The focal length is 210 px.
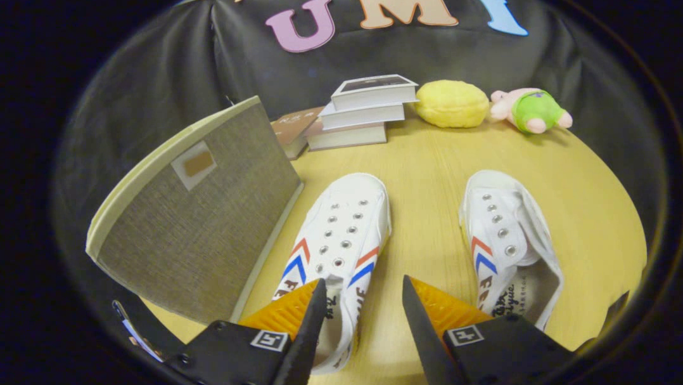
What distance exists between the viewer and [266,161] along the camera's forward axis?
263 millimetres

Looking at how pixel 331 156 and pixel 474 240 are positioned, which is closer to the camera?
pixel 474 240

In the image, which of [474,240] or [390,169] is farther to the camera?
[390,169]

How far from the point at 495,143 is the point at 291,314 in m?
0.433

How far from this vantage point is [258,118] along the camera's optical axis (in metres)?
0.241

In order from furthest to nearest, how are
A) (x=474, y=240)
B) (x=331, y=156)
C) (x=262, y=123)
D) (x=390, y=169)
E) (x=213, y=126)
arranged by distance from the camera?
(x=331, y=156) > (x=390, y=169) > (x=262, y=123) > (x=213, y=126) > (x=474, y=240)

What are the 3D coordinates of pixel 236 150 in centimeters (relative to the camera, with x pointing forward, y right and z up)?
(21.0, -12.0, 5.5)

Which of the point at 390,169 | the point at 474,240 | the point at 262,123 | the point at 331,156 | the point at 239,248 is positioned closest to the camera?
the point at 474,240

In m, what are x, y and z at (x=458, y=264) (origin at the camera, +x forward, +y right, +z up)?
(0.167, 0.112, -0.079)

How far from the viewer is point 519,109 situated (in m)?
0.283

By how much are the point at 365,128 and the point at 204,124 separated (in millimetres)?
298

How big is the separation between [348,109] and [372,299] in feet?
1.223

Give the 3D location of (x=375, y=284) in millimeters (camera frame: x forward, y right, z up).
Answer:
(174, 30, -98)

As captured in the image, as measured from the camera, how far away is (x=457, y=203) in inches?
8.95

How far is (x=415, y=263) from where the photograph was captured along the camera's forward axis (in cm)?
18.1

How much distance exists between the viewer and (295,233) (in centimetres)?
25.8

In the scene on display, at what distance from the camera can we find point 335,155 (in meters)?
0.408

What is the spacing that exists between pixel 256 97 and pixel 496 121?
506 millimetres

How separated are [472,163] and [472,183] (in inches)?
4.85

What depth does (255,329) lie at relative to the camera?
64 mm

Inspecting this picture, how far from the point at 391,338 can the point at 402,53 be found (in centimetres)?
90.1

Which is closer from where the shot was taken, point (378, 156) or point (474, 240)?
point (474, 240)

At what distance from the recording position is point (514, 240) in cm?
11.6
